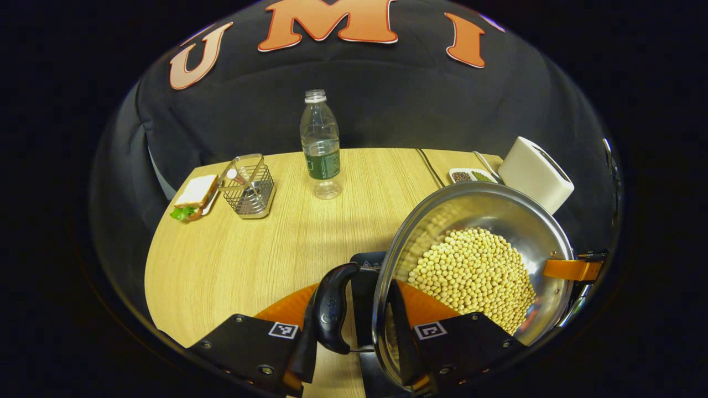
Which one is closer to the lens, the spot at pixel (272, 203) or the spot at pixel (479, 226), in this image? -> the spot at pixel (479, 226)
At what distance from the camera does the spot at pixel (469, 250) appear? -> ~17.6cm
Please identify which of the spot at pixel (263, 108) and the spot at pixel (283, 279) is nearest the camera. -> the spot at pixel (283, 279)
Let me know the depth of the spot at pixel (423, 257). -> ~18.2cm
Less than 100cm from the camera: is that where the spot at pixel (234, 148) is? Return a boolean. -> true
